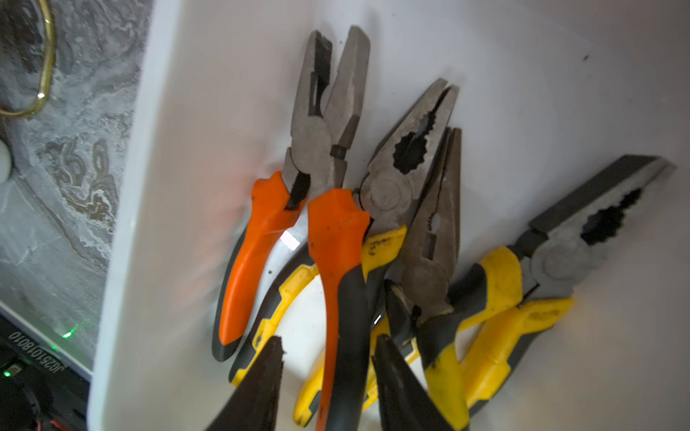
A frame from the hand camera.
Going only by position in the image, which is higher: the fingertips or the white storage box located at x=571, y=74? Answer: The white storage box located at x=571, y=74
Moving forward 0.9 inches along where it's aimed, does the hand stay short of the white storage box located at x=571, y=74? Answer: Yes
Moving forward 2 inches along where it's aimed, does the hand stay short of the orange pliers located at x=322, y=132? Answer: No
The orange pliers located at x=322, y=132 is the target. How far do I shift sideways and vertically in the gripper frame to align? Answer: 0.005 meters left, 0.073 meters up
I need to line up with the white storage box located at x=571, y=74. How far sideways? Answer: 0.088 meters right
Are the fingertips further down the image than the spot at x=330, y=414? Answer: No
